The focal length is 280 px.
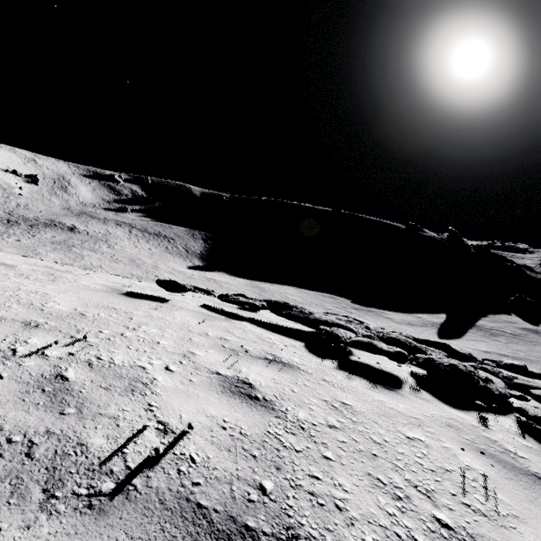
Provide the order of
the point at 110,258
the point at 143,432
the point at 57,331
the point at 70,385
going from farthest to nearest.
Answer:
the point at 110,258 > the point at 57,331 > the point at 70,385 > the point at 143,432

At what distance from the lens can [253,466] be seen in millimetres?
1482

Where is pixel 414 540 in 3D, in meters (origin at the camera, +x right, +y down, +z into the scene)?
(0.68, 1.27, 1.32)

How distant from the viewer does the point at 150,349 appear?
2.56m

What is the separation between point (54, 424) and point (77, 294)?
3287 millimetres

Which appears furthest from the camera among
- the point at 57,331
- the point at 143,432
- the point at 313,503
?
the point at 57,331

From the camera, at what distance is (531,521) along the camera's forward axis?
5.55 ft

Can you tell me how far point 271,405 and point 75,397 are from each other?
4.26 ft

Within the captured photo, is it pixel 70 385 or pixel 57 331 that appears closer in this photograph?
pixel 70 385

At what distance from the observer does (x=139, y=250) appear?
197ft

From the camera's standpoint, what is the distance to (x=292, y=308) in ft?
20.1

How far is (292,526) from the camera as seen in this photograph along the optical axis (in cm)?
122

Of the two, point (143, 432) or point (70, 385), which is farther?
point (70, 385)

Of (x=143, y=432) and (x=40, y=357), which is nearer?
(x=143, y=432)

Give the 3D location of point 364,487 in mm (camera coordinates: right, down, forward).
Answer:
(522, 1208, 1553)

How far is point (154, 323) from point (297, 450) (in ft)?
8.11

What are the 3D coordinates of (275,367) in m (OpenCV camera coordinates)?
(0.05, 1.06, 3.05)

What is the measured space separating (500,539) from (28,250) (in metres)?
51.0

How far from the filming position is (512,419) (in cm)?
359

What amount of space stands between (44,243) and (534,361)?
7062cm

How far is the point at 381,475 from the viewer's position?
5.58ft

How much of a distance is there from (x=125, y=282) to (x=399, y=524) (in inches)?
277

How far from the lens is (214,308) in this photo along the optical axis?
627cm
